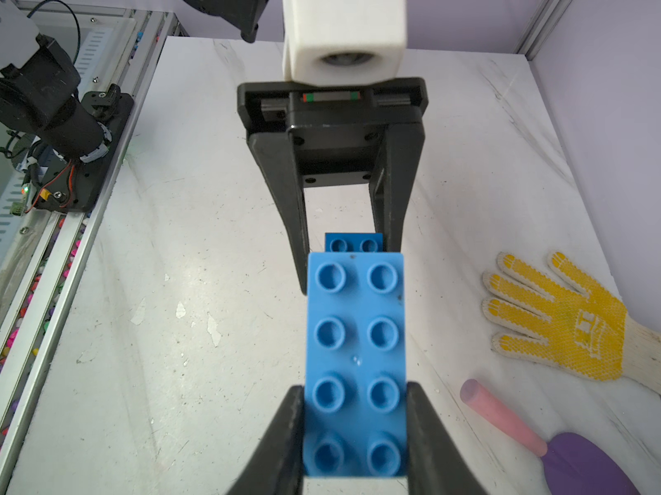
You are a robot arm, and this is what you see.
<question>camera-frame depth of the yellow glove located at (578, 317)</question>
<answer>13.3 inches</answer>
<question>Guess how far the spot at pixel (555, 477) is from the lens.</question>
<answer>11.1 inches</answer>
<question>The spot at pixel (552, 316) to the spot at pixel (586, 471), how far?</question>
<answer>6.0 inches</answer>
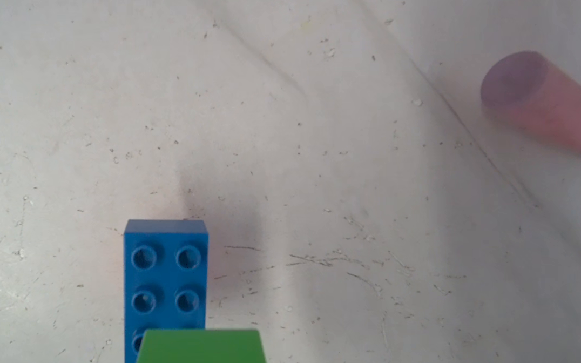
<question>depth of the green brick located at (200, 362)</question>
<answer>3.3 inches</answer>
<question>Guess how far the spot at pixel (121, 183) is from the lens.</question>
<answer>6.7 inches</answer>
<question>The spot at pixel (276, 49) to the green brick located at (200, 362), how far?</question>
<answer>5.8 inches</answer>
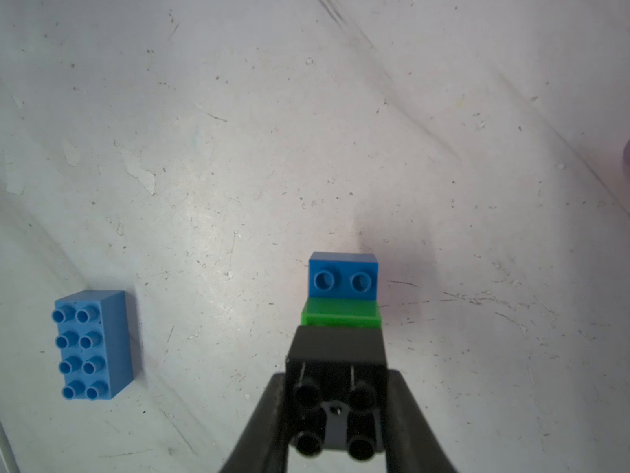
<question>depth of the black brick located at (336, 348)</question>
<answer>3.6 inches</answer>
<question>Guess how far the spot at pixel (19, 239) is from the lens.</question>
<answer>8.2 inches</answer>
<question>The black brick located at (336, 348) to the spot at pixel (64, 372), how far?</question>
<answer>7.9 inches</answer>
